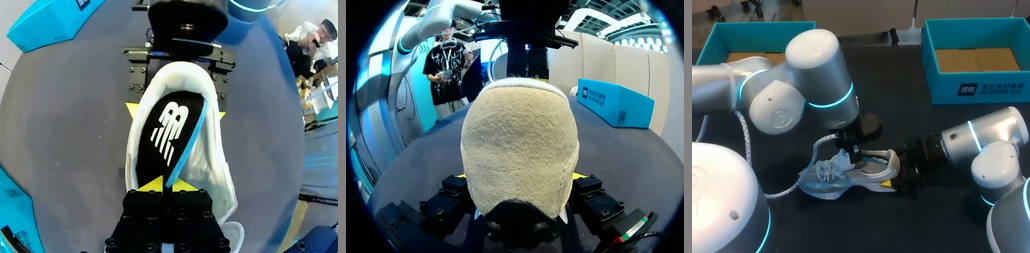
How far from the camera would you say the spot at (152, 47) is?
14 cm
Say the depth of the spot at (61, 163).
18 cm
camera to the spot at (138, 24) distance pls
25 cm
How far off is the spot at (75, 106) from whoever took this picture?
21 cm
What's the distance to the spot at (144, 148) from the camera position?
12 cm
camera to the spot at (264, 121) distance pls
22 cm
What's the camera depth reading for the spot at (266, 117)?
23 cm
